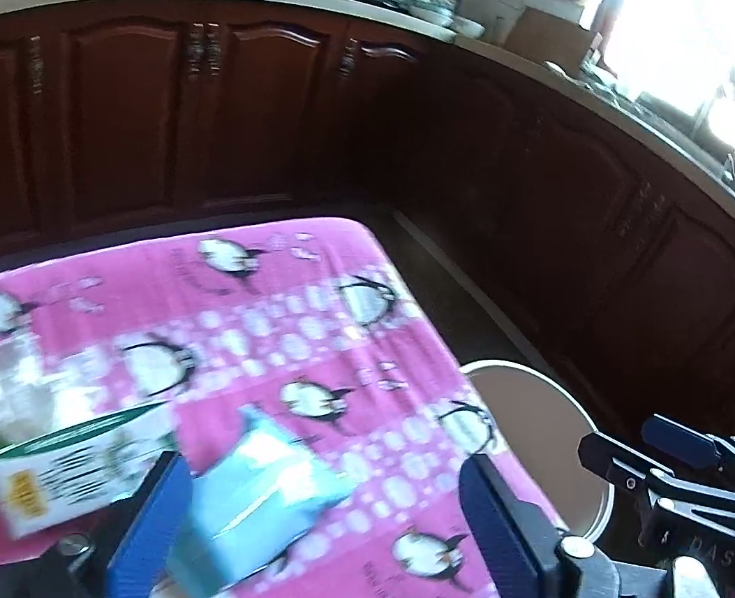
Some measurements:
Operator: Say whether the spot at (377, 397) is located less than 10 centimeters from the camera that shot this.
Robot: No
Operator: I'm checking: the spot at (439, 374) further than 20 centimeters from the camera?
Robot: Yes
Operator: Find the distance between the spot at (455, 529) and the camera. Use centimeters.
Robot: Approx. 26 centimeters
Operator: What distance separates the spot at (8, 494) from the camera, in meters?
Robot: Approx. 0.15 meters
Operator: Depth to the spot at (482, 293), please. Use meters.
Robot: Approx. 1.41 meters
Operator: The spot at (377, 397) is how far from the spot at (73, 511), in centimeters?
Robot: Approx. 23 centimeters
